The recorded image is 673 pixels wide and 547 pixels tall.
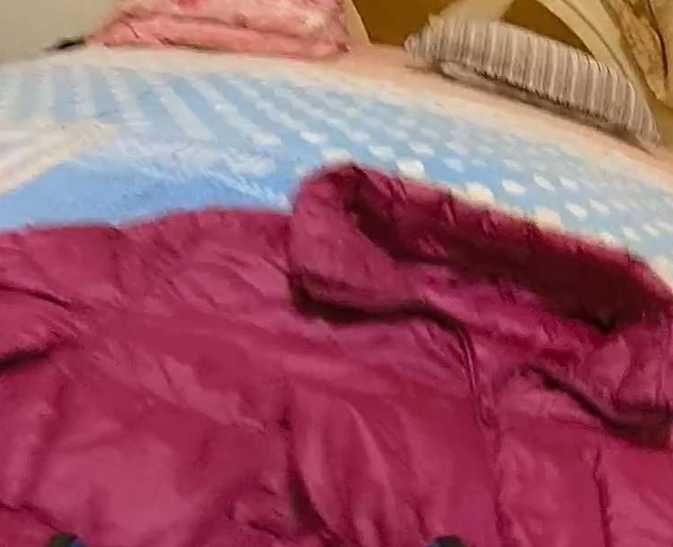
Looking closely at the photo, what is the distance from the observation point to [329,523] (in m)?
0.159

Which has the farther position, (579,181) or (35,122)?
(579,181)

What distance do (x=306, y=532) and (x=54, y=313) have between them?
0.137 meters

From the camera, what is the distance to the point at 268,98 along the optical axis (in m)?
0.749

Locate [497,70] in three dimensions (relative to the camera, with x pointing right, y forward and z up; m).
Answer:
(0.376, 1.193, 0.478)

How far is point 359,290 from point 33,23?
80.09 inches

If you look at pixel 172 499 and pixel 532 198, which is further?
pixel 532 198

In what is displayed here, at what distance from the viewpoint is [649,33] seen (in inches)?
50.48

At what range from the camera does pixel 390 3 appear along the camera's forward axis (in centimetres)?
144.3

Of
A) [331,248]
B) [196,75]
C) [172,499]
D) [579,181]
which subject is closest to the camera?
[172,499]

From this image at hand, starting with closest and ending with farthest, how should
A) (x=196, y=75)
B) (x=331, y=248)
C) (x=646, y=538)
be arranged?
(x=646, y=538), (x=331, y=248), (x=196, y=75)

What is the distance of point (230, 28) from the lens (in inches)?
44.70

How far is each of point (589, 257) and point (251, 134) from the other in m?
0.387

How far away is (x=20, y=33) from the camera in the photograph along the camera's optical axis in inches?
67.36

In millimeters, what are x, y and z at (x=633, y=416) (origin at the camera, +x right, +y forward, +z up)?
(143, 231, -58)

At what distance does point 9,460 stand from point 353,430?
0.121m

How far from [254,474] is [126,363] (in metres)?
0.066

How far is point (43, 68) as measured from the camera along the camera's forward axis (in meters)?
0.911

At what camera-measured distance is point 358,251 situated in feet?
0.883

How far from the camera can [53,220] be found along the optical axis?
0.362 m

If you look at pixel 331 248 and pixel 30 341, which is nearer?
pixel 30 341

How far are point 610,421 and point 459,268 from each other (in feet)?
0.429

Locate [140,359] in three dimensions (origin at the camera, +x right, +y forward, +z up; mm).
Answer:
(-73, 196, -31)
